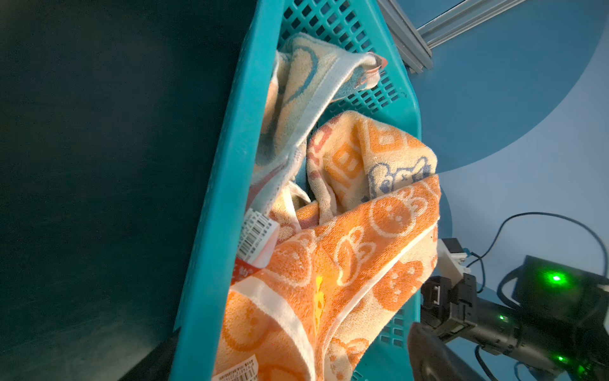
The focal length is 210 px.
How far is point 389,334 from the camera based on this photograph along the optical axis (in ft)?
0.77

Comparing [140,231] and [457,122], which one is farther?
[457,122]

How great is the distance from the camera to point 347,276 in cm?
17.8

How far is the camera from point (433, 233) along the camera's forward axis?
205mm

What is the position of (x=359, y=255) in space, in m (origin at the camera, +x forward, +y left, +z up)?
(0.182, -0.050, -0.047)

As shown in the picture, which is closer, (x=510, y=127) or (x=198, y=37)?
(x=198, y=37)

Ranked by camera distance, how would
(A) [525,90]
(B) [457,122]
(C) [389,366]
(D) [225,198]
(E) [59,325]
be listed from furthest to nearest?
(B) [457,122], (A) [525,90], (C) [389,366], (E) [59,325], (D) [225,198]

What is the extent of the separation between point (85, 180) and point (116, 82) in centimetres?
6.1

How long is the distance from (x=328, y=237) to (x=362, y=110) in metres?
0.17

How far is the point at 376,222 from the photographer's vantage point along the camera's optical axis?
188 millimetres

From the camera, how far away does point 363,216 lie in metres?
0.19

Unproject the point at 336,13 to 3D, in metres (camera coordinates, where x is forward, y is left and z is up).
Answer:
(0.184, -0.030, 0.148)

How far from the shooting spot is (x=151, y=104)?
5.90 inches

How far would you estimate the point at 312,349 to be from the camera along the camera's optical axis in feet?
0.41

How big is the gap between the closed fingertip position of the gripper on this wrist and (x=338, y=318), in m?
0.09

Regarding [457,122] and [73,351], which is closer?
[73,351]

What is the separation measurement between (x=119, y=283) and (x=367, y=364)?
9.72 inches

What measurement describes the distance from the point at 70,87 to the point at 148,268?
11.0 cm

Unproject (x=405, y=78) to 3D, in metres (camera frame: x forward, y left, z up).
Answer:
(0.235, -0.114, 0.121)

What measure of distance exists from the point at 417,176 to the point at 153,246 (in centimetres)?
23.7

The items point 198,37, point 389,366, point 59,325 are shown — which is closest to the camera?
point 59,325

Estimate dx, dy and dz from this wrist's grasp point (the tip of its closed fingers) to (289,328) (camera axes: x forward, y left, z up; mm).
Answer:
(21, 6, -15)

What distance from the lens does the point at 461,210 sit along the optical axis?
456 mm

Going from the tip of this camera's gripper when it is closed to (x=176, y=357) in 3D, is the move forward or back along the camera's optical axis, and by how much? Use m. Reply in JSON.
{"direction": "back", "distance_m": 0.019}

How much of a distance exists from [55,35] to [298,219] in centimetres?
19.2

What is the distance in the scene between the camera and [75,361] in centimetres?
11.8

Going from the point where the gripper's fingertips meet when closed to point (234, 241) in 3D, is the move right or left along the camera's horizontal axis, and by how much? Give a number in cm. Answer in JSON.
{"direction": "left", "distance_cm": 2.9}
